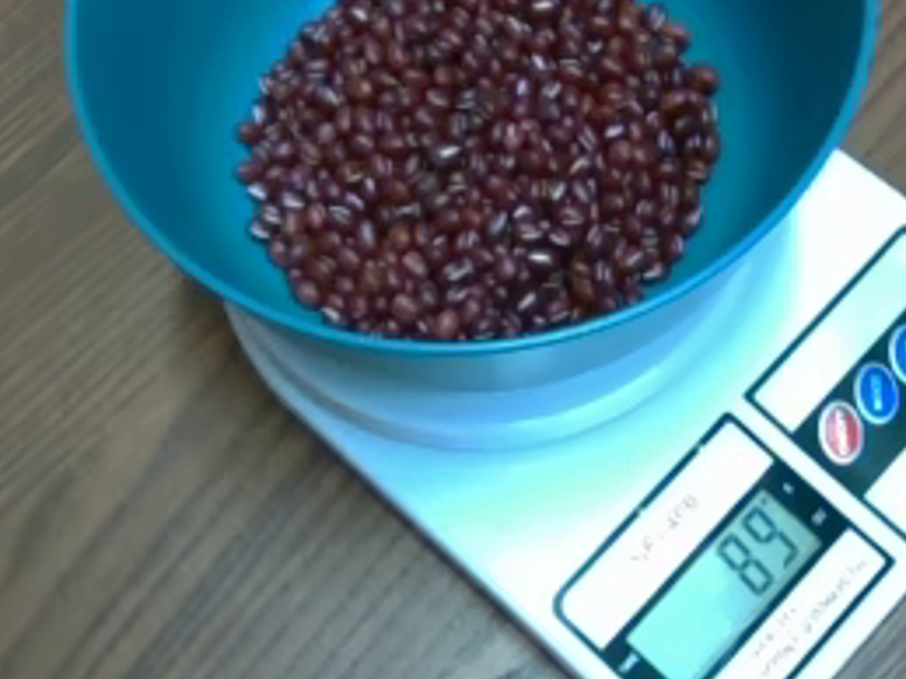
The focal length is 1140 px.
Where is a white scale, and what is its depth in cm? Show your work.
Location: (701, 498)
Edges: (465, 569), (845, 158)
Apparent size = sqrt((845 - 465)^2 + (569 - 158)^2) = 560 px
Physical size ≈ 15.0 cm
Depth = focal length * physical size / apparent size = 1140 * 15.0 / 560 = 30.5 cm
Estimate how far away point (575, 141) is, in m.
0.278
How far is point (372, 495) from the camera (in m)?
0.308
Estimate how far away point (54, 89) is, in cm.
35.3
